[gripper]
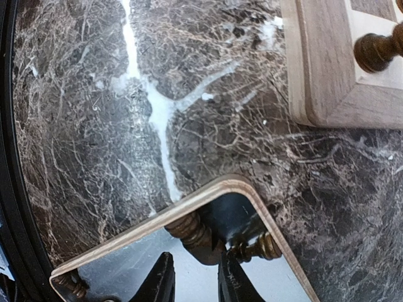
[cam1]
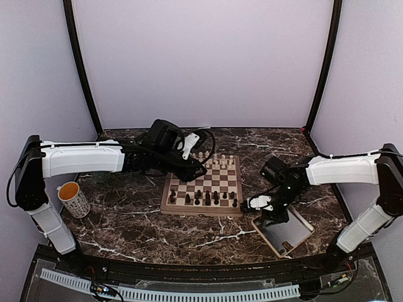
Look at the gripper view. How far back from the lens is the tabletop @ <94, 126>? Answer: 0.109m
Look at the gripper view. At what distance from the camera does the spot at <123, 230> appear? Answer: 0.118m
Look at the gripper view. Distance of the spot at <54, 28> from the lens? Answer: 0.101m
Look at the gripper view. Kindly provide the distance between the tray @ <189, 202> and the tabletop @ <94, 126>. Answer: 0.065m
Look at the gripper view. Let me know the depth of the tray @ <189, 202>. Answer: 0.102m
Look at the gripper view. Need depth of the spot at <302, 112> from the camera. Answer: 0.078m
